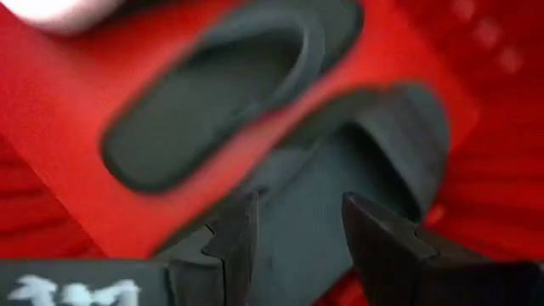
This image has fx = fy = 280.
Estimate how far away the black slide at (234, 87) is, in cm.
27.7
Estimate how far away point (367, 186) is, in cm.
21.8
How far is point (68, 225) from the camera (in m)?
0.232
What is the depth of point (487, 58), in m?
0.270
